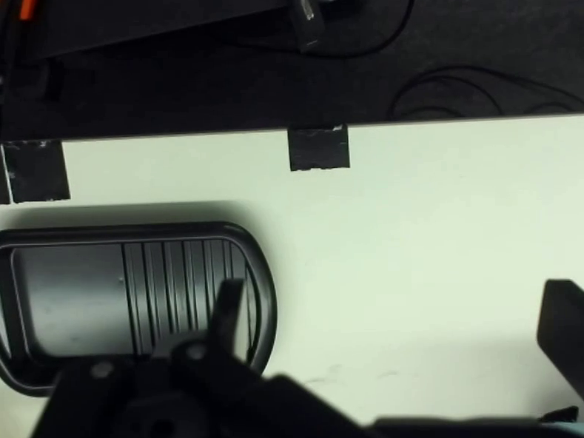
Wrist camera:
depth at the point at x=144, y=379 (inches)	4.5
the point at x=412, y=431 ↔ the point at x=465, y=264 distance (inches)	16.3
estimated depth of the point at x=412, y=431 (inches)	3.7
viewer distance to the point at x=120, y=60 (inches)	49.1
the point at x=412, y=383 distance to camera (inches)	20.0
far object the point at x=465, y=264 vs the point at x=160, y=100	point at x=160, y=100
